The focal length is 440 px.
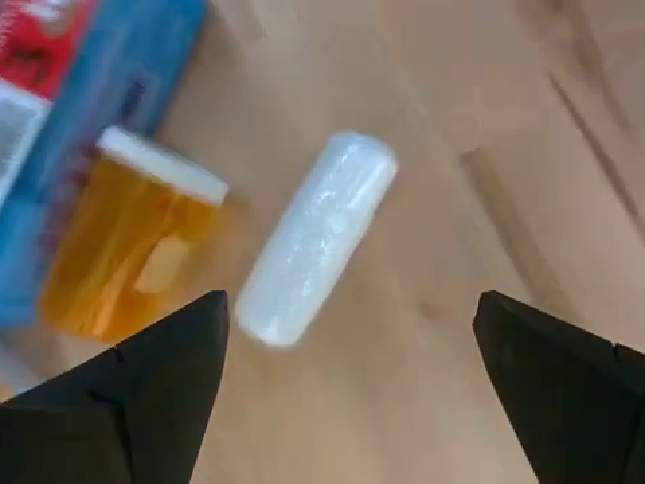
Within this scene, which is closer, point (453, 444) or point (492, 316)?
point (492, 316)

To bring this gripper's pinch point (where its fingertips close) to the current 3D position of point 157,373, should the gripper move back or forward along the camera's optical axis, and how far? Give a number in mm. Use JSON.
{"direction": "back", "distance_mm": 41}

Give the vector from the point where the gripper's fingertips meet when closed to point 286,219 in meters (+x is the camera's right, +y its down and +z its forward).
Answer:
(-0.023, -0.026, 0.040)

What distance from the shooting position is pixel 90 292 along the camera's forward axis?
0.159m

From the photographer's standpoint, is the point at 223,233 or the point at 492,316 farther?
the point at 223,233

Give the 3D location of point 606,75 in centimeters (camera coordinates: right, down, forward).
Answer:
(10.7, -6.3, 16.3)

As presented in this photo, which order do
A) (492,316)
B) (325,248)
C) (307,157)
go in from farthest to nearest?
1. (307,157)
2. (325,248)
3. (492,316)

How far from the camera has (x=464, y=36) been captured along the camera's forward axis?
172 millimetres

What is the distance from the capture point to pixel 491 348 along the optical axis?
0.099 metres

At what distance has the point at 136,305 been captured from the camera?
166mm

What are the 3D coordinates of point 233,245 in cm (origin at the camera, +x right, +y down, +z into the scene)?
(-3.7, 0.1, 18.0)

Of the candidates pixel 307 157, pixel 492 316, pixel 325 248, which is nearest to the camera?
pixel 492 316

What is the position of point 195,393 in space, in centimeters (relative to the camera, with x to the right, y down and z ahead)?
(-2.4, 2.9, 8.3)

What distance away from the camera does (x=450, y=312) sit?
165mm

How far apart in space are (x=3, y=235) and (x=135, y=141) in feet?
0.183

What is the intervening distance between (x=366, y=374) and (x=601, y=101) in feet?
0.447

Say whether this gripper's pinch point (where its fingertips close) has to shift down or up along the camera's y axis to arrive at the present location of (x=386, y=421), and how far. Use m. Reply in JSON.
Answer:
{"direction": "down", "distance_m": 0.050}

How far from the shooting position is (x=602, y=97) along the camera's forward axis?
16.3 cm

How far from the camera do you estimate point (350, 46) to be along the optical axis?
17.9cm

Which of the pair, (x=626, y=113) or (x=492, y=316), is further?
(x=626, y=113)

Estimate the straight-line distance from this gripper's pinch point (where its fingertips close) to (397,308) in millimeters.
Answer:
62

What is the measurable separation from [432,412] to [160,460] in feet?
0.389

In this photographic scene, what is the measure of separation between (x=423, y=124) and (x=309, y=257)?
72mm

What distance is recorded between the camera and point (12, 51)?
0.507 feet

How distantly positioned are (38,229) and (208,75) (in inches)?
3.58

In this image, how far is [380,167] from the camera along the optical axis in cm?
15.3

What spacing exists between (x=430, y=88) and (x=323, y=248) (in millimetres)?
80
